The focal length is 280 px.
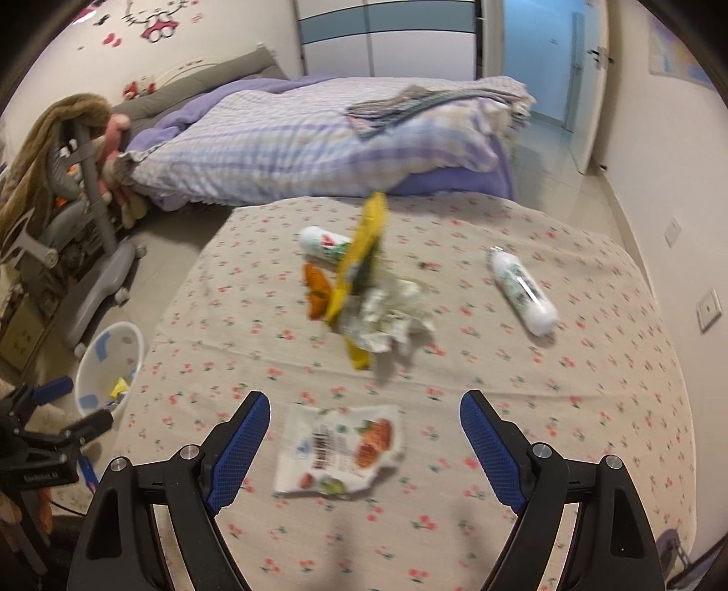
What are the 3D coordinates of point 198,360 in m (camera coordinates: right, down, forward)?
(-0.190, 0.046, 0.276)

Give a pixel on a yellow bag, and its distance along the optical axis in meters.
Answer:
(360, 259), 0.227 meters

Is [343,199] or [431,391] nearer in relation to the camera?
[431,391]

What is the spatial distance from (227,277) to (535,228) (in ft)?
1.48

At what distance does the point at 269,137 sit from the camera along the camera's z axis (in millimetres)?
504

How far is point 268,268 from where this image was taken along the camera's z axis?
1.156ft

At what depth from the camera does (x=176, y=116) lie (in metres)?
0.91

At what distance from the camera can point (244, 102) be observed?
3.148 feet

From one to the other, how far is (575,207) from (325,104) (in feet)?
4.11

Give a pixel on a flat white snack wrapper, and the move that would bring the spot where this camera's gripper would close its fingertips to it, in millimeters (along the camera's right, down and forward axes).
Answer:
(341, 448), offset (-20, 63, 74)

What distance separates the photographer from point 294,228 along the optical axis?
1.322 feet

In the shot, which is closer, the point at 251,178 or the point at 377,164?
the point at 377,164

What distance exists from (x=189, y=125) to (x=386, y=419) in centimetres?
160.9

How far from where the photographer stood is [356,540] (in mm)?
166

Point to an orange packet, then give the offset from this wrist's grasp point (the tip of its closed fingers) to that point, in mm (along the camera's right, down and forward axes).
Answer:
[316, 291], offset (-54, -68, 170)

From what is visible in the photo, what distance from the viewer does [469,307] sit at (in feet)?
0.95

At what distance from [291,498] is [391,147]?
42.5cm

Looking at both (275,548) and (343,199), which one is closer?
(275,548)

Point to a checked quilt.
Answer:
(319, 141)

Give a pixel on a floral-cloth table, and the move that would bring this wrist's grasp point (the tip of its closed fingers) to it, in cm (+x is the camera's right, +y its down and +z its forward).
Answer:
(569,400), offset (19.9, 4.3, 8.7)

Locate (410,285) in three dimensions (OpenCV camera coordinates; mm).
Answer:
(42, -33, 262)

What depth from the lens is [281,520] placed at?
6.98 inches

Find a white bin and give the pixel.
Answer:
(98, 364)
